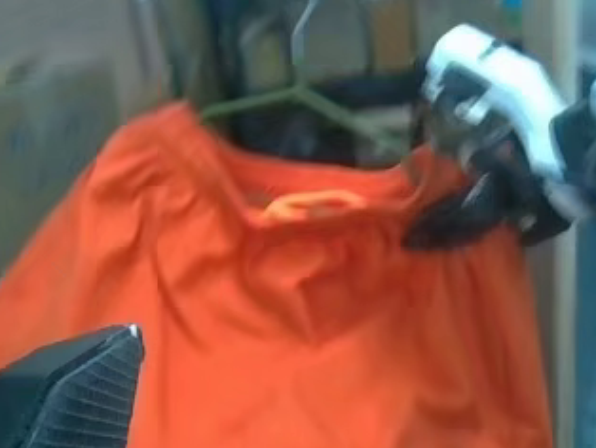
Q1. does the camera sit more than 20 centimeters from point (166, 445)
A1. Yes

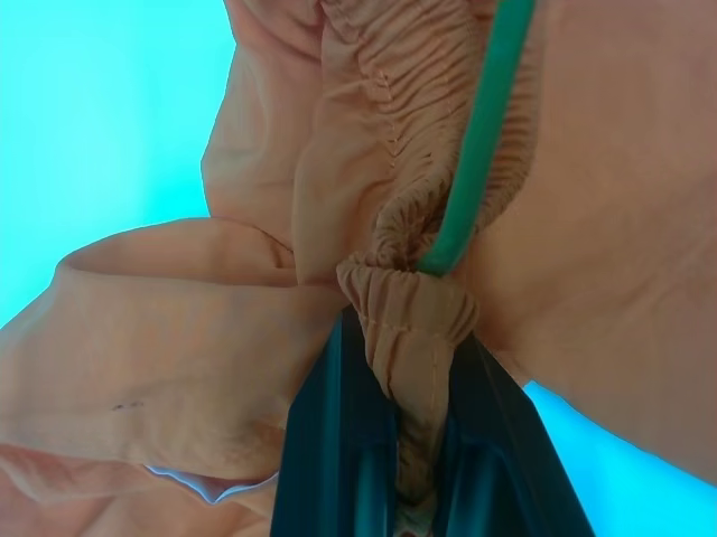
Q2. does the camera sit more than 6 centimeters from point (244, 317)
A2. Yes

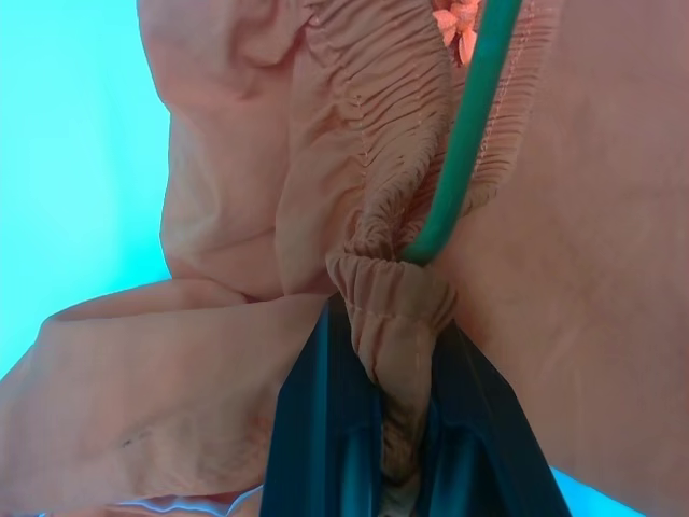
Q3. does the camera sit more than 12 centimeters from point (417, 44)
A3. No

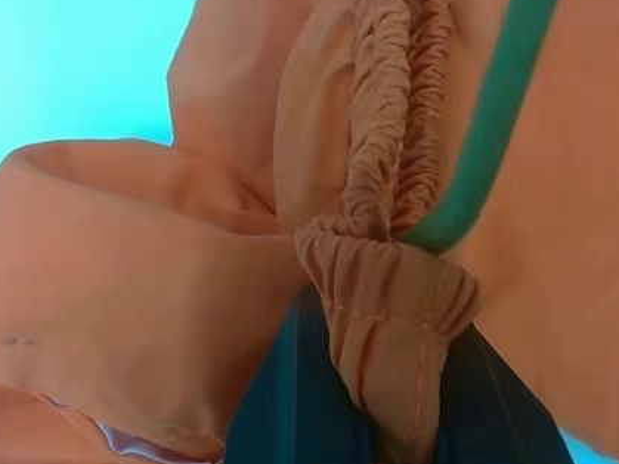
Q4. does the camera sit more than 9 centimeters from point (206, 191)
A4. Yes

